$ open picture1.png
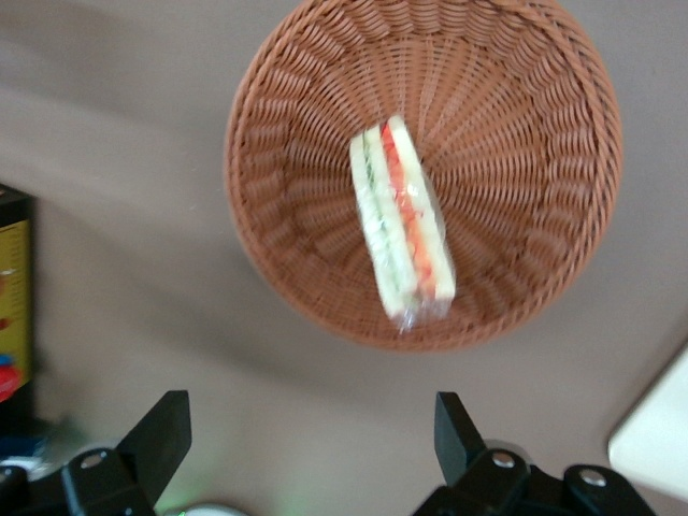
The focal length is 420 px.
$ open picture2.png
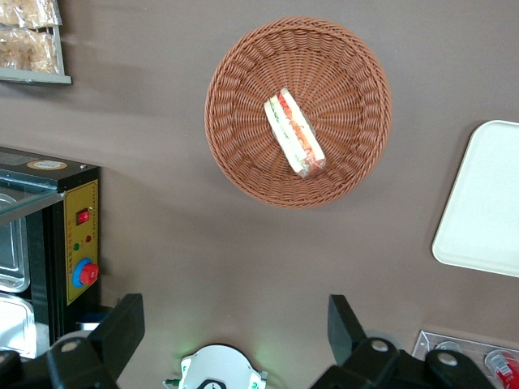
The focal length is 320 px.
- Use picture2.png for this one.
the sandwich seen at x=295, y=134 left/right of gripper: right
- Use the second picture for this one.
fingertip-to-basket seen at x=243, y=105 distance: 0.43 m
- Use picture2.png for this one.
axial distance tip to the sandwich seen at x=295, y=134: 0.32 m
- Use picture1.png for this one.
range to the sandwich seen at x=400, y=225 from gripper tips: 0.16 m
